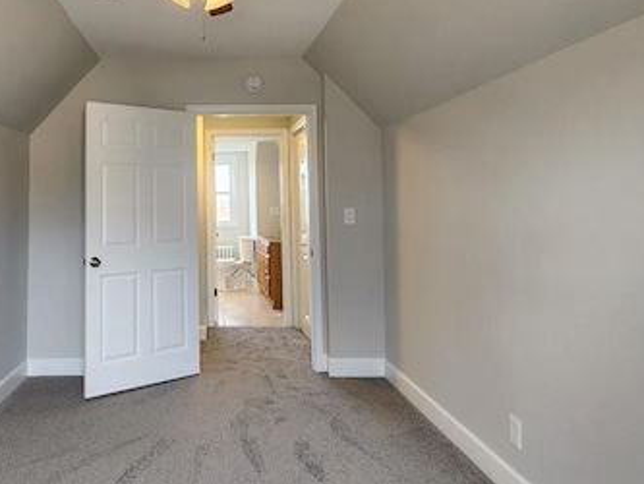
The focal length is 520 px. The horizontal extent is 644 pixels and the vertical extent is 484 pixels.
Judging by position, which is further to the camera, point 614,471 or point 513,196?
point 513,196

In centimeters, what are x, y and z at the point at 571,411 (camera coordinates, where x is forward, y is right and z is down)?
(216, 83, 57)

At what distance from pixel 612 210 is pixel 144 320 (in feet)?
8.93

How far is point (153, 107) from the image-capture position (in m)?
3.57

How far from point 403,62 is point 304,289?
9.76 ft

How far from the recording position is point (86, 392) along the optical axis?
318 cm

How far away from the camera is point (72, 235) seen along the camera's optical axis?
3533mm

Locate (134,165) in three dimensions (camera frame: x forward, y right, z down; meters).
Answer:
(3.38, -1.31, -0.53)

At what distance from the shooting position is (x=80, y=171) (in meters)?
3.51

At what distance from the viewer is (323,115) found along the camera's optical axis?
379 cm

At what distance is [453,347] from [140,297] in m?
1.95

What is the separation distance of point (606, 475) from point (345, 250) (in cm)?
211

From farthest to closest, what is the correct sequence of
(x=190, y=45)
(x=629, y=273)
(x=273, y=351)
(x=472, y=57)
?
(x=273, y=351) → (x=190, y=45) → (x=472, y=57) → (x=629, y=273)

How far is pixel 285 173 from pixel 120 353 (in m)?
2.64

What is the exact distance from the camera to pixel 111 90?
137 inches

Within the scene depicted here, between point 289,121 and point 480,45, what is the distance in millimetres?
3107

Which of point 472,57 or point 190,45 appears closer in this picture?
point 472,57

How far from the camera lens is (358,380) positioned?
3.88 metres

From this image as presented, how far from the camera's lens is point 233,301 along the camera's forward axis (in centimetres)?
694

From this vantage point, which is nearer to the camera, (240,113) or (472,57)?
(472,57)

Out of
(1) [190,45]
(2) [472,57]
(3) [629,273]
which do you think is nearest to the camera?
(3) [629,273]

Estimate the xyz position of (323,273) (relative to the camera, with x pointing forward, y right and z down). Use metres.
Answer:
(3.93, -0.03, 0.21)

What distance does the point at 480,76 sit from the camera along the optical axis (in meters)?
2.50
